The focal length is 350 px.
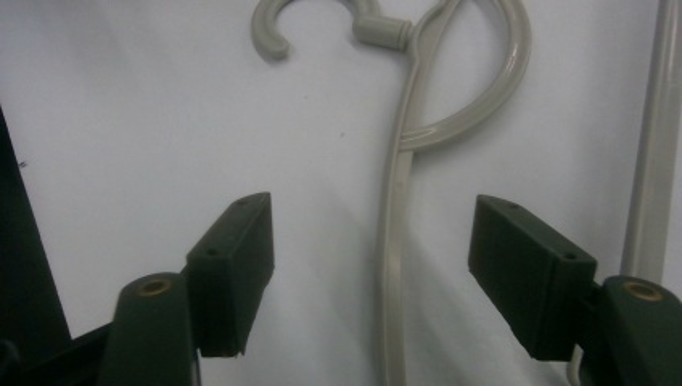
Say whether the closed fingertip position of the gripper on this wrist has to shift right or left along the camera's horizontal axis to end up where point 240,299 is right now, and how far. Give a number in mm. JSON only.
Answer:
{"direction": "left", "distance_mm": 29}

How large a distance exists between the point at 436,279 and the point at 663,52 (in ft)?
0.52

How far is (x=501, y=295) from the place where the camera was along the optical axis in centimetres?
8.5

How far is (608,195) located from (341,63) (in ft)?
0.42

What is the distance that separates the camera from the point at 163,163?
0.15 metres

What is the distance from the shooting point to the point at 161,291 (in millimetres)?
63

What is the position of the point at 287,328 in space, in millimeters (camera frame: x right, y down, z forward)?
(-19, 48, 124)

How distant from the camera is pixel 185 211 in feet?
0.47

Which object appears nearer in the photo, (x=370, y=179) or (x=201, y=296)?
(x=201, y=296)

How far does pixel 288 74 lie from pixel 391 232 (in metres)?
0.09

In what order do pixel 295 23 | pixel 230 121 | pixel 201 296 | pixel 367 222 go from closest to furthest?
pixel 201 296 < pixel 367 222 < pixel 230 121 < pixel 295 23

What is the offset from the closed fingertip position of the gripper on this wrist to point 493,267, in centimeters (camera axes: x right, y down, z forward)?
(3.0, 1.2, -2.4)

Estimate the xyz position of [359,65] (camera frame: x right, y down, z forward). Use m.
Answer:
(0.009, -0.062, 0.169)

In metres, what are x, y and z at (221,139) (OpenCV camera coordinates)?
(-0.053, -0.024, 0.156)

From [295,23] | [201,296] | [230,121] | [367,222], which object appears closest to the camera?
[201,296]

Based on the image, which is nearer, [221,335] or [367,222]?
[221,335]

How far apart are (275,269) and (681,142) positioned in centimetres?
17.6

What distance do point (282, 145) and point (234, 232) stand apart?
0.273ft

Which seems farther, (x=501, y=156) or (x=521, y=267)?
(x=501, y=156)

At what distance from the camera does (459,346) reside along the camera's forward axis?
120 millimetres

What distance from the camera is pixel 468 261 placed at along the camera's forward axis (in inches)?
4.67

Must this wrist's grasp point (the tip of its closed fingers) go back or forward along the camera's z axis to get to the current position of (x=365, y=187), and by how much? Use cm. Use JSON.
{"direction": "forward", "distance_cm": 3.2}

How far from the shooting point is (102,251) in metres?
0.14

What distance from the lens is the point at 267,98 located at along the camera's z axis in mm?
163

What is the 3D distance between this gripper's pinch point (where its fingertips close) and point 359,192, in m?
0.03

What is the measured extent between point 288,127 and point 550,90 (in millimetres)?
121

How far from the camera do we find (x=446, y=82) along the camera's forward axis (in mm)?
163
